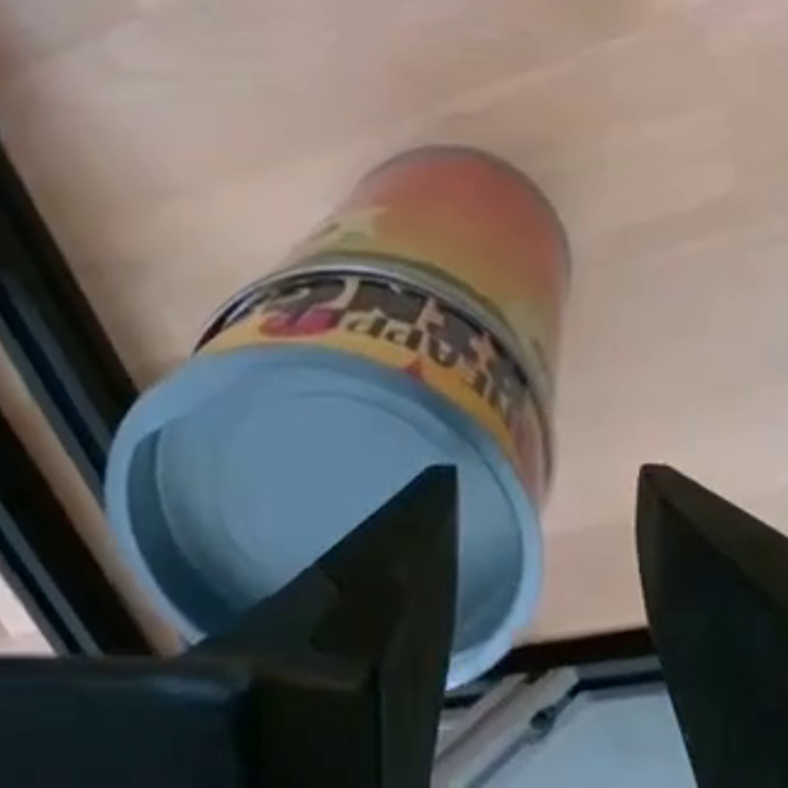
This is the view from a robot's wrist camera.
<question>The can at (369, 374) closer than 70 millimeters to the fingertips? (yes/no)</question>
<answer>Yes</answer>
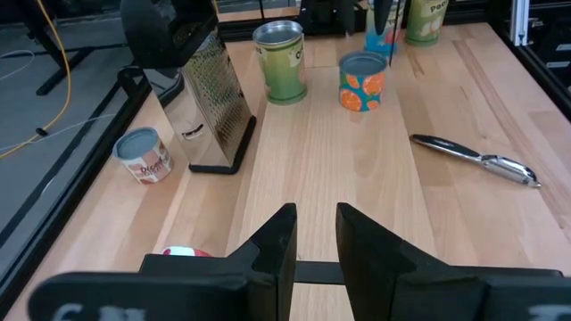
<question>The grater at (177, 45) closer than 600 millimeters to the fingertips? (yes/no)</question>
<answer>Yes</answer>
